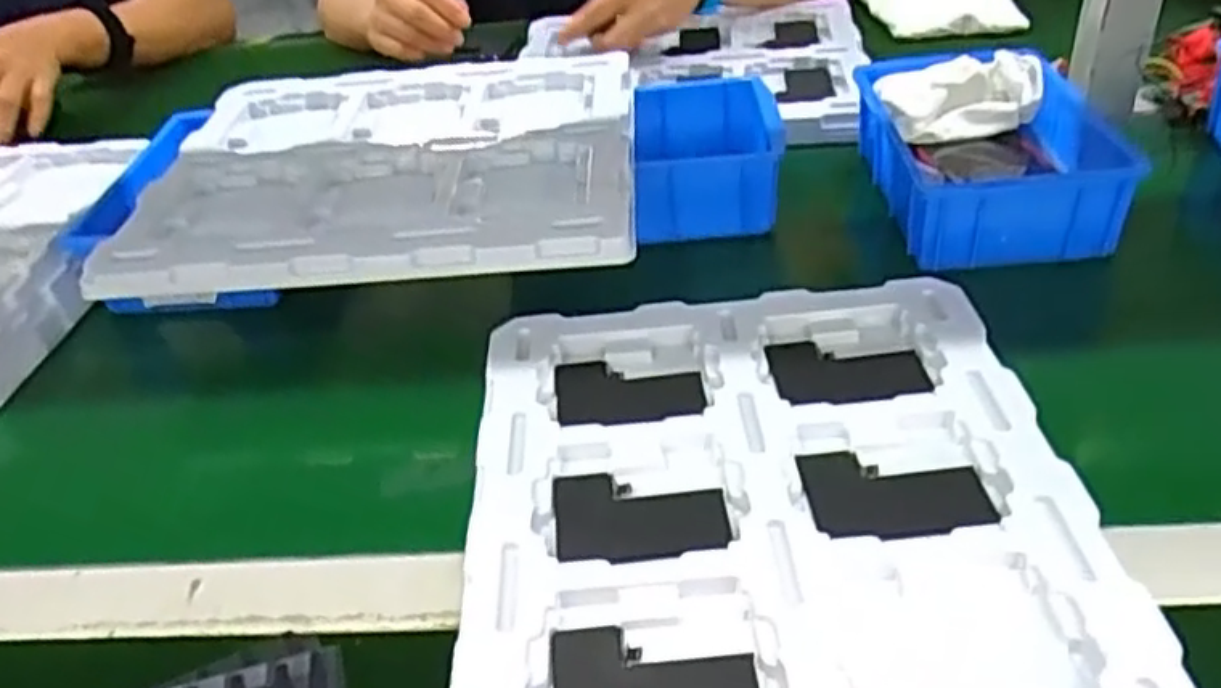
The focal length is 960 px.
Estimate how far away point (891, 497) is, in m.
0.43
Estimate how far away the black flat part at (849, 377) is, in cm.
51.3
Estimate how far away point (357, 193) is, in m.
0.62
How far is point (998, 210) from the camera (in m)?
0.61
